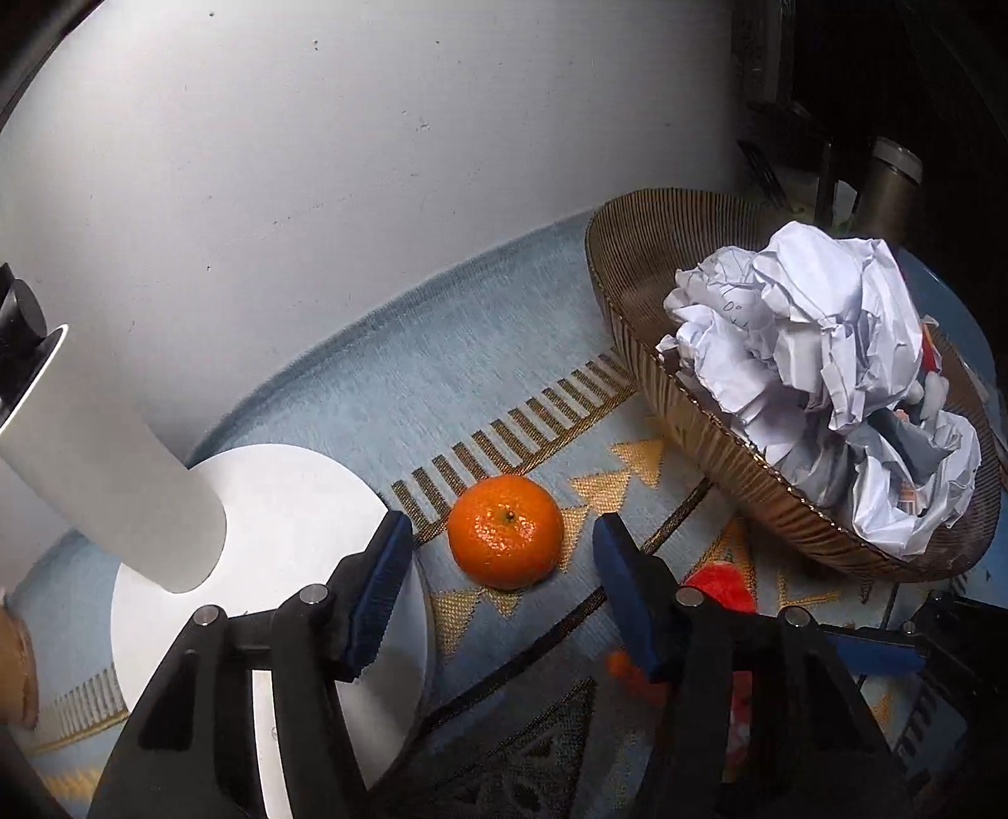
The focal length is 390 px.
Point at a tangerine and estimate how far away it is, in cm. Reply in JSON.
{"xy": [505, 524], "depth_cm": 11.5}
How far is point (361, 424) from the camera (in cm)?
17.8
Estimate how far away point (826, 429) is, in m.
0.086
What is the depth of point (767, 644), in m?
0.057
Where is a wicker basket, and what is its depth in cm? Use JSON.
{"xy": [646, 234], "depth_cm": 19.8}
